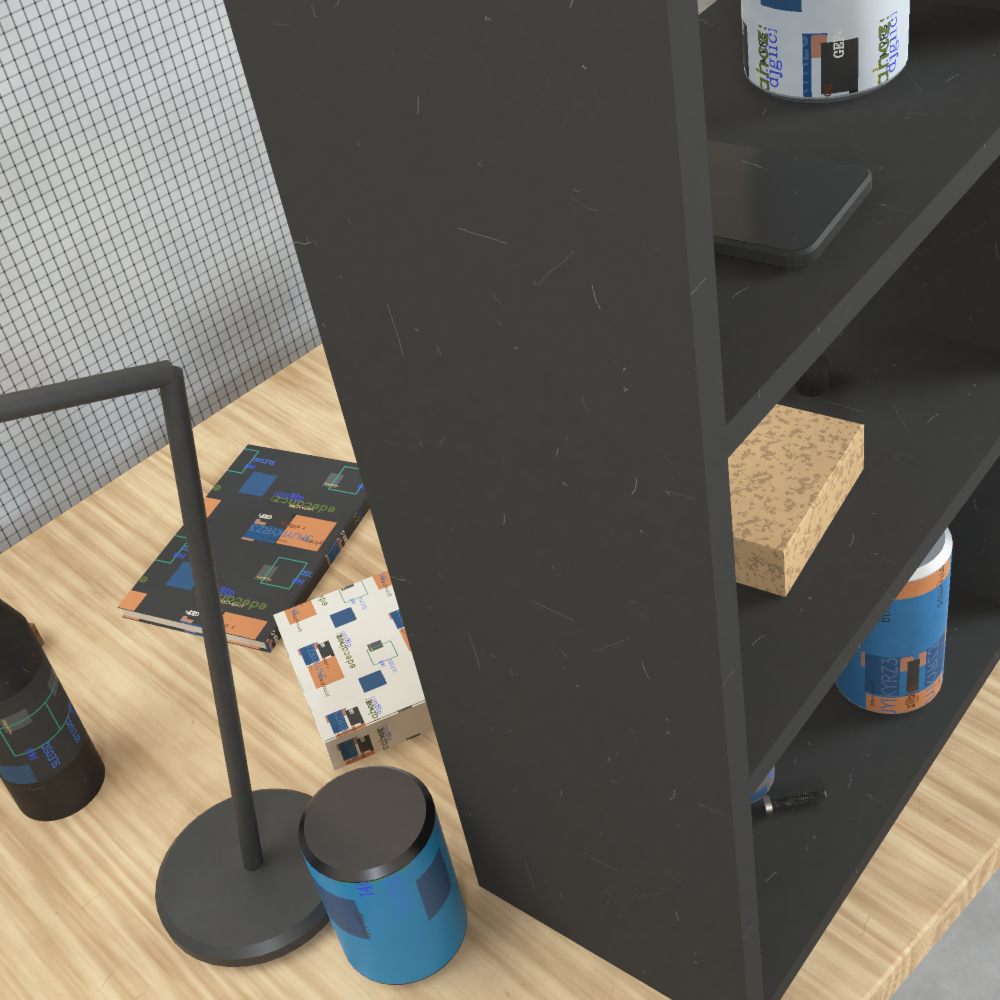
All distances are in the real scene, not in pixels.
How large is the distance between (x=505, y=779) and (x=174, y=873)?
0.824ft

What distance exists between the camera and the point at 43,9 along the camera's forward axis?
1090 mm

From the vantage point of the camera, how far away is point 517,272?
49.2 centimetres

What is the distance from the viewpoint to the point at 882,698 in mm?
871

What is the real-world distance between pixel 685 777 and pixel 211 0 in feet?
2.723

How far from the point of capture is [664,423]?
493mm

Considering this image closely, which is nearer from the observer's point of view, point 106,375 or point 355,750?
point 106,375

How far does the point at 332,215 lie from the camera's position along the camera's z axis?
537 mm

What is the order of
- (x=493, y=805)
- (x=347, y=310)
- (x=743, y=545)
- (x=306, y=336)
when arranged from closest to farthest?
(x=347, y=310) → (x=743, y=545) → (x=493, y=805) → (x=306, y=336)

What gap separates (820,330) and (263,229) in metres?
0.869

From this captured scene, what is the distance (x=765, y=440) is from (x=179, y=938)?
0.441 m

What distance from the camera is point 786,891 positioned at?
80.5 cm

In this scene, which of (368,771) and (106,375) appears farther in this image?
(368,771)

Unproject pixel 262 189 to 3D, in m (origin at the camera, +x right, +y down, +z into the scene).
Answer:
(-0.212, -0.277, 1.299)

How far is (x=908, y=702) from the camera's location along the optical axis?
87.2cm

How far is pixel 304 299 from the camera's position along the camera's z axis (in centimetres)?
138.5

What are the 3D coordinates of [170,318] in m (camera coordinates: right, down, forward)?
(-0.291, -0.160, 1.285)
